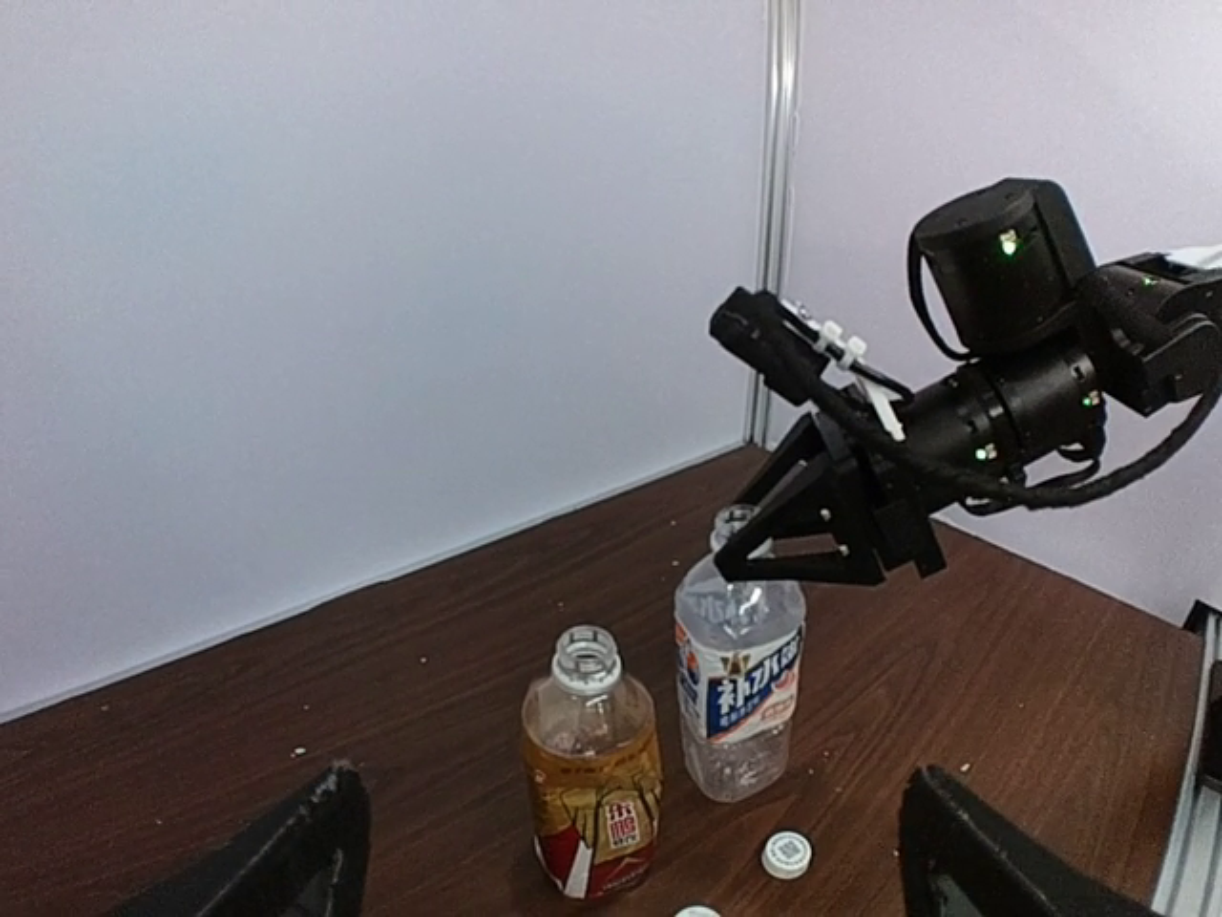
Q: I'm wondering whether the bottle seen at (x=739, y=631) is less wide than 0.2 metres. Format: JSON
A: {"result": true}
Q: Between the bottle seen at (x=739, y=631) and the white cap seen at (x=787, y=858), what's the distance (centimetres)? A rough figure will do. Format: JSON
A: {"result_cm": 17}
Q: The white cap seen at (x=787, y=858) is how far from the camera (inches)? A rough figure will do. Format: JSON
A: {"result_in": 13}
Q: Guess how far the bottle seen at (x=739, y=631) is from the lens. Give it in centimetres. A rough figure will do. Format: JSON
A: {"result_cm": 31}
